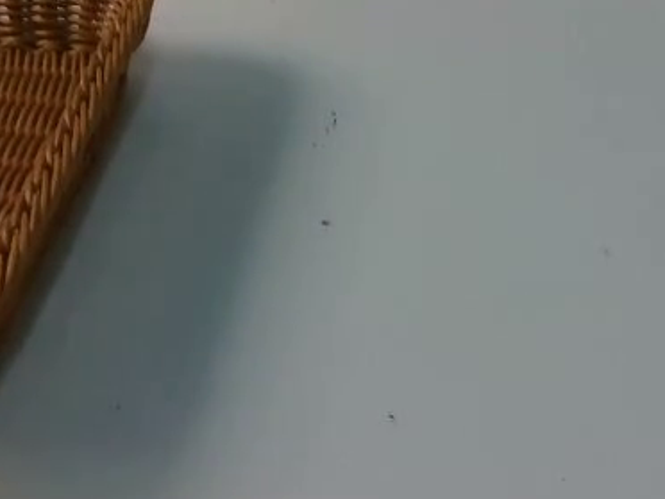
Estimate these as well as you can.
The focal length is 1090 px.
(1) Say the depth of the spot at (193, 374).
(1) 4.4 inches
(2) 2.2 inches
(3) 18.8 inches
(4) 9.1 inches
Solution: 3
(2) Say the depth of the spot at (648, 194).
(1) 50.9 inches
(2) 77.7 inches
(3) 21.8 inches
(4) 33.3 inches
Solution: 3
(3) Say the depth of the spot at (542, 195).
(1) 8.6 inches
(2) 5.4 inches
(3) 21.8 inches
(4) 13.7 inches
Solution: 3
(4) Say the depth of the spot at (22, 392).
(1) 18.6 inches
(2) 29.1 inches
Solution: 1
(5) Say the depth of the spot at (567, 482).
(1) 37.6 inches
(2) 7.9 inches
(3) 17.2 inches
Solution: 3
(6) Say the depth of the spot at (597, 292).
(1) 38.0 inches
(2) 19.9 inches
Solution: 2
